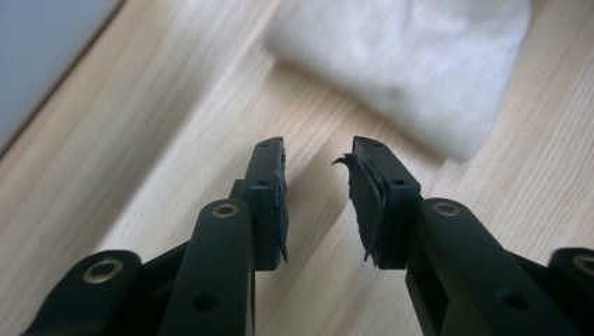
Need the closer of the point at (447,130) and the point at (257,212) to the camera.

The point at (257,212).

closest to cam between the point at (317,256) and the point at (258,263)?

The point at (258,263).

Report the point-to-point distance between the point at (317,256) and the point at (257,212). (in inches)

1.9 inches.

